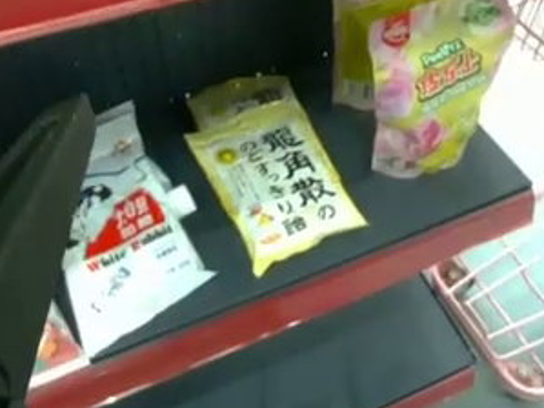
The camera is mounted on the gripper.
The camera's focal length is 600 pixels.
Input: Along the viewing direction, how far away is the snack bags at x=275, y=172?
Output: About 25.8 inches.
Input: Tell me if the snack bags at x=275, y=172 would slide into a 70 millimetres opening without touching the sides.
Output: no
